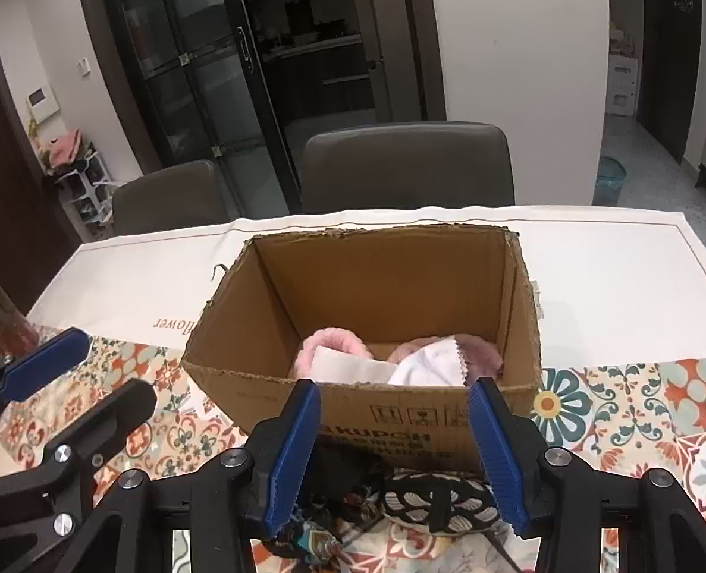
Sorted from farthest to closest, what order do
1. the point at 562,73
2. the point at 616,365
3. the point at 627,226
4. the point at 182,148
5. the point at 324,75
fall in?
1. the point at 324,75
2. the point at 182,148
3. the point at 562,73
4. the point at 627,226
5. the point at 616,365

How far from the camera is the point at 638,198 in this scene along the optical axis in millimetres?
1569

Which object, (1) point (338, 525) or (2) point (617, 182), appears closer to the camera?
(1) point (338, 525)

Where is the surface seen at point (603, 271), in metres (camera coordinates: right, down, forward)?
(0.323, -0.021, 0.395)

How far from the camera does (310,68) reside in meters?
2.937

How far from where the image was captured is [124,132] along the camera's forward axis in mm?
1526

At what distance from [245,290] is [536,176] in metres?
1.298

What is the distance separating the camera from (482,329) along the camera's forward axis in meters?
0.347

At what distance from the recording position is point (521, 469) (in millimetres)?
71

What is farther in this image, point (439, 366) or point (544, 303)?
point (544, 303)

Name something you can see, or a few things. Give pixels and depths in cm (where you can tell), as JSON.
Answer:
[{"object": "open cardboard box", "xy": [389, 422], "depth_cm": 21.4}, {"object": "white cloth", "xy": [615, 274], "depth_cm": 38.6}, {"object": "pink fluffy band", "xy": [324, 339]}, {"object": "patterned tile runner", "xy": [704, 452]}]

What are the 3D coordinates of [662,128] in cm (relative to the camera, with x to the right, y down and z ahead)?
(240.5, -129.5, 191.9)

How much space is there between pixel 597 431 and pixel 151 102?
2071 mm

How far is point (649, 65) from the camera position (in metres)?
1.877

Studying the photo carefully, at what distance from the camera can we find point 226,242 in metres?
0.637

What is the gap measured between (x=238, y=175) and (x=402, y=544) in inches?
71.32

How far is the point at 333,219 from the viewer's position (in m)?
0.603

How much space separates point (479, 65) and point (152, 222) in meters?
1.093
